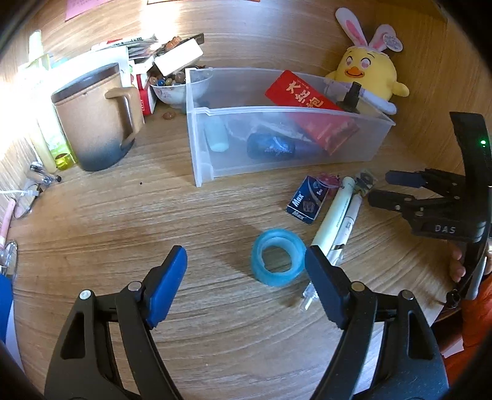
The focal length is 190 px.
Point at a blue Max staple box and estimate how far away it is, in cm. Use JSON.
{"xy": [306, 199], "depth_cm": 16.8}
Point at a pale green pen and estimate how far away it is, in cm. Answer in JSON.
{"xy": [334, 217], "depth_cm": 15.0}
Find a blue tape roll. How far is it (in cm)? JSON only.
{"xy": [278, 258], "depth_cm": 13.8}
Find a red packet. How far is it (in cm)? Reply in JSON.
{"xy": [308, 98], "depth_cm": 21.8}
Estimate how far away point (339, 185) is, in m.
0.181
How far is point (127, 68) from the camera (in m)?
0.165
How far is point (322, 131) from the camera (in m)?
0.170
